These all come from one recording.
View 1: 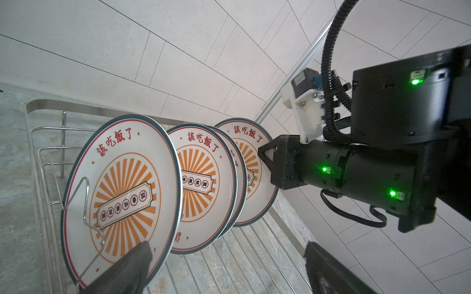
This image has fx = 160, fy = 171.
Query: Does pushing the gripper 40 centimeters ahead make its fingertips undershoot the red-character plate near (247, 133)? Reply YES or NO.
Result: NO
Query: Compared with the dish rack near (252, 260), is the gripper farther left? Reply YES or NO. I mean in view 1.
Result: YES
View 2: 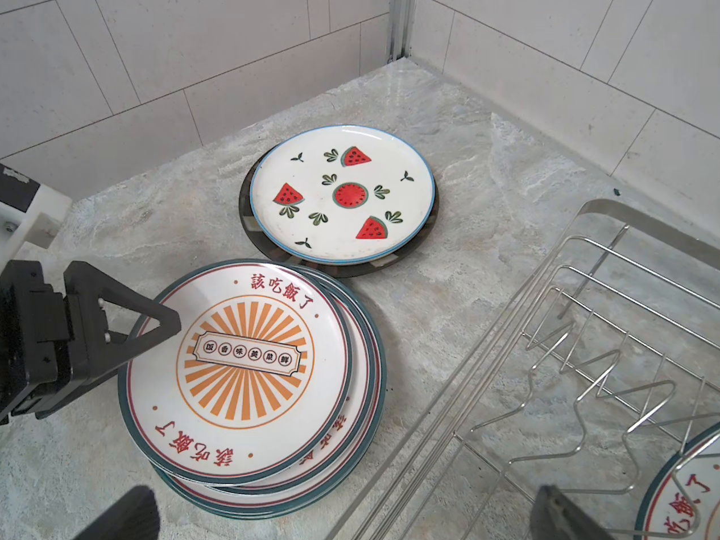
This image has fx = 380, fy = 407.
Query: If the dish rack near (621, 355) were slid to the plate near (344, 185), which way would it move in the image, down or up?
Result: up
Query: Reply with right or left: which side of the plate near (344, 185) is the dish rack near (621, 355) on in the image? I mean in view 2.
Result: right
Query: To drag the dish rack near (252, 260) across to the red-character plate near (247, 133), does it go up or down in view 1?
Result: up
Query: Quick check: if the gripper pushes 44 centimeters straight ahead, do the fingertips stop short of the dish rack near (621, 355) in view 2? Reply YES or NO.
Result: NO
